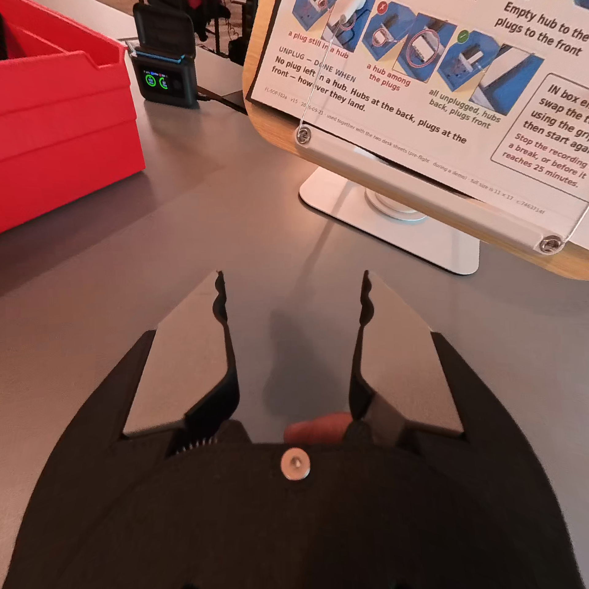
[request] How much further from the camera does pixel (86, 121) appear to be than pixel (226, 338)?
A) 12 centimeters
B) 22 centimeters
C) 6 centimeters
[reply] A)
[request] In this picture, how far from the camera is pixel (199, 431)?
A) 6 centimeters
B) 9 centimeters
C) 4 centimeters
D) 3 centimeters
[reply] A)
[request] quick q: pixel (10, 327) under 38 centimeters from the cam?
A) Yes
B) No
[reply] A)
